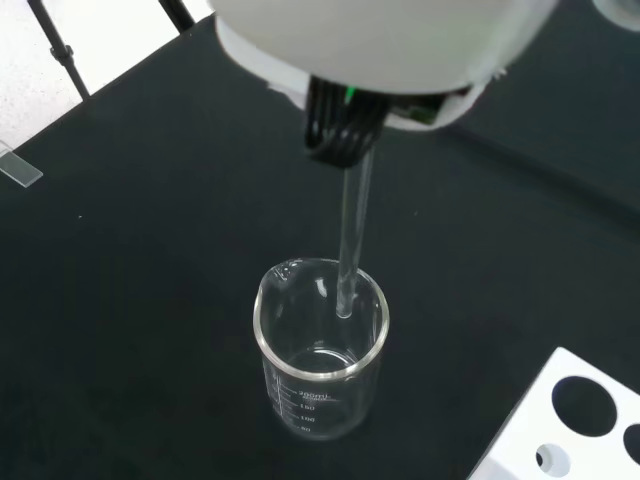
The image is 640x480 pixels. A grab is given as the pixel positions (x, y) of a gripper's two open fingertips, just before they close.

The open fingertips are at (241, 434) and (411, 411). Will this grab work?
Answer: No

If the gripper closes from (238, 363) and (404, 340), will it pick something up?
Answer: Yes

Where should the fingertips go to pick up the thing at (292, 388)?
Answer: [[238, 339], [404, 341]]

